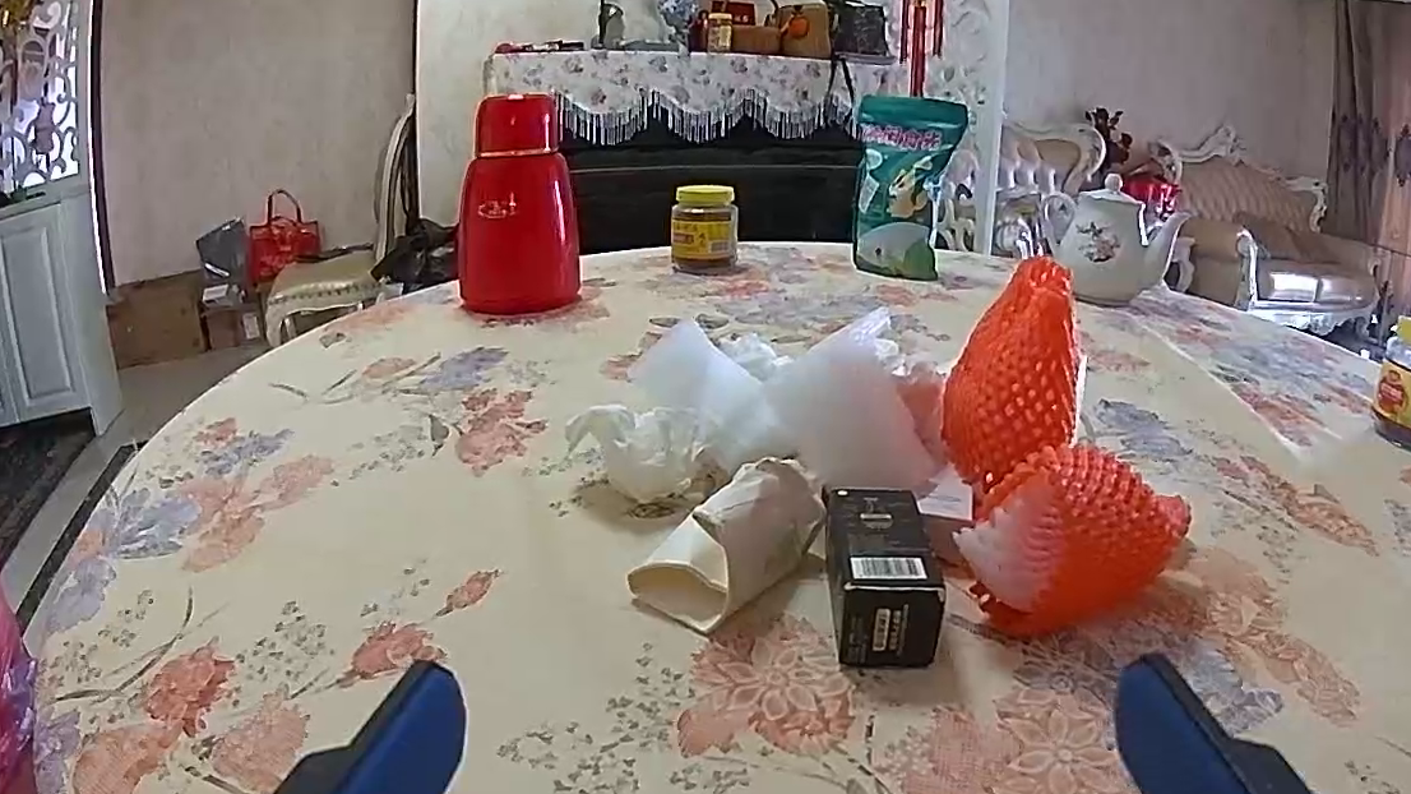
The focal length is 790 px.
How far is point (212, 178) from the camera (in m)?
3.05
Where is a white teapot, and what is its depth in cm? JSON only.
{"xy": [1116, 243], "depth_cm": 91.4}
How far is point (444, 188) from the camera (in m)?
2.55
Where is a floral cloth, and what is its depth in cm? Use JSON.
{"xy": [606, 93], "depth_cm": 241.2}
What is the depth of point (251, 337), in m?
3.24
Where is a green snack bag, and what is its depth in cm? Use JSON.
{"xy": [911, 139], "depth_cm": 97.4}
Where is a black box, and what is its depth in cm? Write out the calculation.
Location: (875, 543)
Edge pixels: (828, 579), (941, 576)
Span in pixels = sqrt((941 - 828)**2 + (579 - 576)**2) = 113 px
True span ~ 4.3 cm
Depth = focal length * true span / span in pixels = 790 * 4.3 / 113 = 30.1 cm
